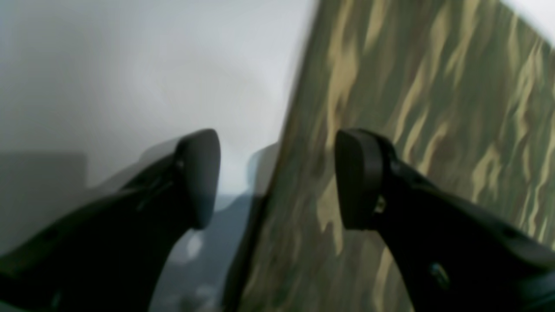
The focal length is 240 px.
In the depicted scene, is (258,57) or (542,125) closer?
(258,57)

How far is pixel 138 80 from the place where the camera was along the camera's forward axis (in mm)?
113

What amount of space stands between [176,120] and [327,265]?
12.4 centimetres

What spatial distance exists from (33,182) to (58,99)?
1.51 inches

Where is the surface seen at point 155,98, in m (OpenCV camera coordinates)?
(-0.062, -0.030, 0.115)

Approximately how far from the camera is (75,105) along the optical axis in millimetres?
106

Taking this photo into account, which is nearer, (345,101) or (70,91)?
(70,91)

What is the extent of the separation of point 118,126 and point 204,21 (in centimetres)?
6.9

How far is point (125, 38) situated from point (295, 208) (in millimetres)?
124

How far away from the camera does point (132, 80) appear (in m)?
0.112

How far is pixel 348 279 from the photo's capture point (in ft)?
0.508

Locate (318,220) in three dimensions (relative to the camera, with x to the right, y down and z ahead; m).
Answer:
(0.023, 0.039, 0.148)

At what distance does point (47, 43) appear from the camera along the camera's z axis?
10.2 cm

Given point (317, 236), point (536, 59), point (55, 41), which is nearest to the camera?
point (55, 41)

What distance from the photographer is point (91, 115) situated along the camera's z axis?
0.107m

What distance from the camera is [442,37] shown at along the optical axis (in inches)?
7.15

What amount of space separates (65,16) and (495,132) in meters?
0.303

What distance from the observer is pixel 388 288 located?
0.530 ft

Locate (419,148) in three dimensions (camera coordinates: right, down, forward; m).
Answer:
(0.104, -0.008, 0.177)

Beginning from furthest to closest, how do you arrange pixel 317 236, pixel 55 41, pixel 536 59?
1. pixel 536 59
2. pixel 317 236
3. pixel 55 41

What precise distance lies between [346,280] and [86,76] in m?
0.184

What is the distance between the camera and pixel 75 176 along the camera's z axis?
0.106m

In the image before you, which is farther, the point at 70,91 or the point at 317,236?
the point at 317,236
